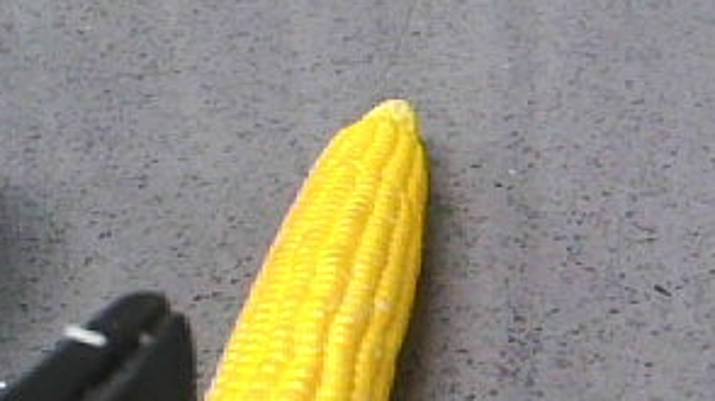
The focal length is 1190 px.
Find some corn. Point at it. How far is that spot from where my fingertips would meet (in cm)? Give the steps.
Where the fingertips would meet: at (550, 370), depth ≈ 11.7 cm
Corn: at (322, 326), depth ≈ 32.4 cm
Forward = object depth - fingertip depth = 32.4 - 11.7 = 20.7 cm
Right of the fingertips ≈ -5.6 cm
Down from the fingertips ≈ 4.5 cm
Distance = sqrt(forward^2 + right^2 + down^2) = sqrt(20.7^2 + (-5.6)^2 + 4.5^2) = 21.9 cm
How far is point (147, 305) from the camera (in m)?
0.107
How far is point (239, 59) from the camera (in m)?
0.523
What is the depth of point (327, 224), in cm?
36.2
